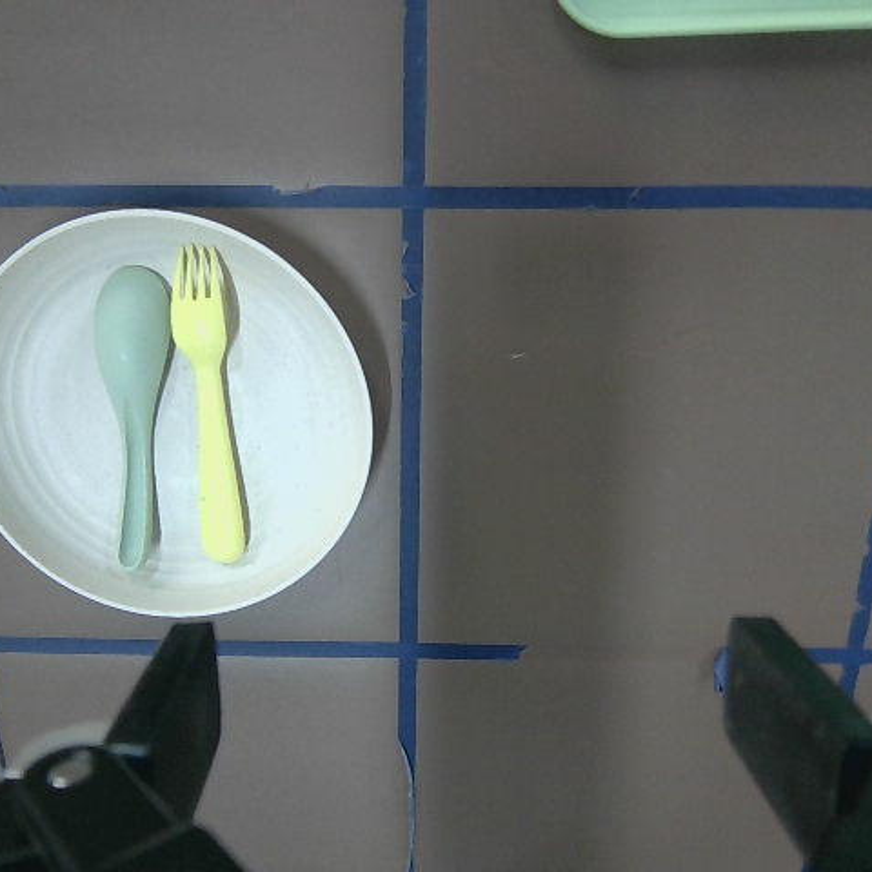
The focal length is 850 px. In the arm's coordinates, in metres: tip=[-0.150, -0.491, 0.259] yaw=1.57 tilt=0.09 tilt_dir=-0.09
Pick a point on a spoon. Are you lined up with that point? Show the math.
Spoon: at (135, 400)
Spot straight below the gripper: (448, 357)
Gap right in the image ≈ -0.148 m
Gap up in the image ≈ -0.015 m
Image right, in the arm's axes = (cos(yaw), sin(yaw)) = (cos(1.57), sin(1.57)) = (0.001, 1.000)
Image up, in the arm's axes = (-sin(yaw), cos(yaw)) = (-1.000, 0.001)
Move = gap right × image right + gap up × image up = -0.148 × (0.001, 1.000) + (-0.015) × (-1.000, 0.001) = (0.015, -0.148) m
Target = tip + move = (-0.150, -0.491) + (0.015, -0.148) = (-0.135, -0.639) m
Distance to move = √(0.015² + (-0.148)²) = 0.149 m
Lined up (within 0.02 m)? 0.149 ≥ 0.02, so no
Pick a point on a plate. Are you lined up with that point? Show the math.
Plate: at (295, 418)
Spot straight below the gripper: (448, 357)
Gap right in the image ≈ -0.075 m
Gap up in the image ≈ -0.029 m
Image right, in the arm's axes = (cos(yaw), sin(yaw)) = (cos(1.57), sin(1.57)) = (0.001, 1.000)
Image up, in the arm's axes = (-sin(yaw), cos(yaw)) = (-1.000, 0.001)
Move = gap right × image right + gap up × image up = -0.075 × (0.001, 1.000) + (-0.029) × (-1.000, 0.001) = (0.029, -0.075) m
Target = tip + move = (-0.150, -0.491) + (0.029, -0.075) = (-0.121, -0.566) m
Distance to move = √(0.029² + (-0.075)²) = 0.080 m
Lined up (within 0.02 m)? 0.080 ≥ 0.02, so no
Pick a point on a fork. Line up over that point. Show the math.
Fork: at (217, 436)
Spot straight below the gripper: (448, 357)
Gap right in the image ≈ -0.112 m
Gap up in the image ≈ -0.034 m
Image right, in the arm's axes = (cos(yaw), sin(yaw)) = (cos(1.57), sin(1.57)) = (0.001, 1.000)
Image up, in the arm's axes = (-sin(yaw), cos(yaw)) = (-1.000, 0.001)
Move = gap right × image right + gap up × image up = -0.112 × (0.001, 1.000) + (-0.034) × (-1.000, 0.001) = (0.034, -0.112) m
Target = tip + move = (-0.150, -0.491) + (0.034, -0.112) = (-0.116, -0.603) m
Distance to move = √(0.034² + (-0.112)²) = 0.117 m
Lined up before the move (within 0.02 m)? 0.117 ≥ 0.02, so no
